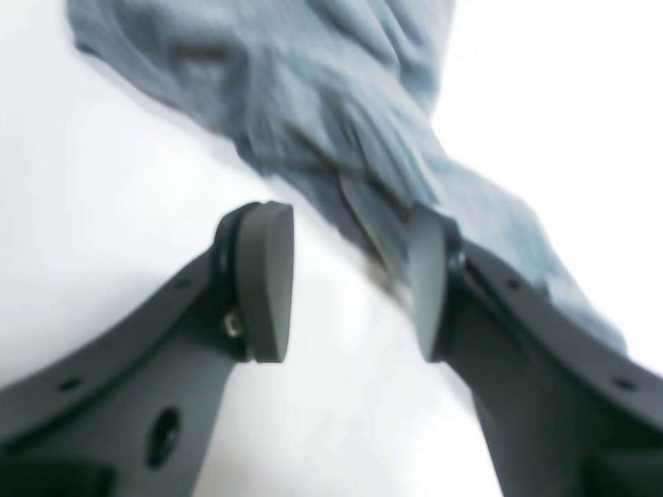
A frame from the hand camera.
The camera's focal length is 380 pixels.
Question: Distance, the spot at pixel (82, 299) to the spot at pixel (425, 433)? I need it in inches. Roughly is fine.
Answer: 8 in

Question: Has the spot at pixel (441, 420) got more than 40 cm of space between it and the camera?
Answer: no

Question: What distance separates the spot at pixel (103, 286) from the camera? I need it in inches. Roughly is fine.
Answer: 8 in

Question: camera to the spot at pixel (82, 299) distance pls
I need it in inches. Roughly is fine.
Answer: 8 in

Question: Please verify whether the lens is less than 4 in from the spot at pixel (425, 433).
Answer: no

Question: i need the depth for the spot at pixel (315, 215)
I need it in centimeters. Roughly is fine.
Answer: 24 cm

